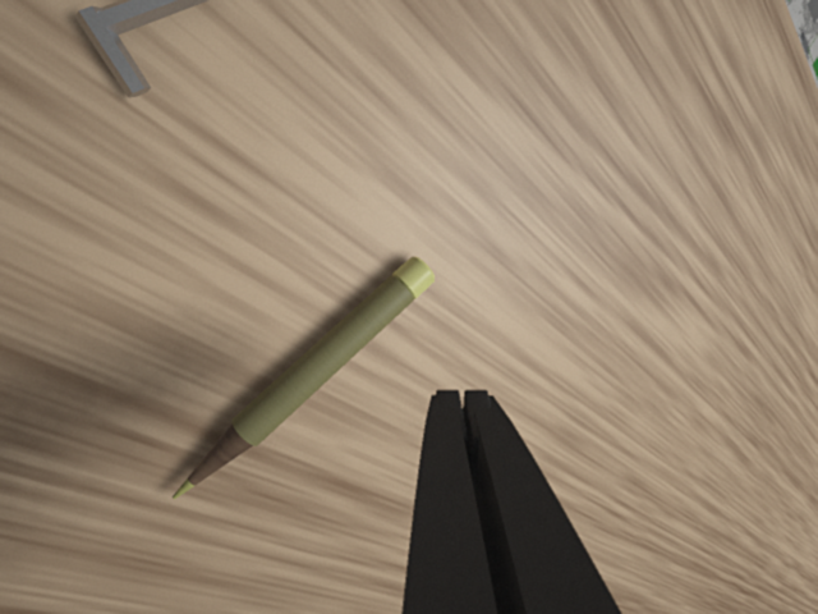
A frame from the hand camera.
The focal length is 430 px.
what's the side-to-side gap from the fingers to the hex key
Left 9.2 cm.
In the direction the gripper is pointing, how far off is the spot at (563, 499)?
Approximately 9.4 cm.
Does the marker lie on the left-hand or right-hand side of the gripper?
Left.
How far across, left or right, is the spot at (698, 577) from the jaws?
Right 22.5 cm.
Still short of the hex key after the jaws advance 9 cm straight ahead? Reply YES or NO.
NO.
Still short of the marker after the jaws advance 8 cm straight ahead? Reply YES or NO.
NO.
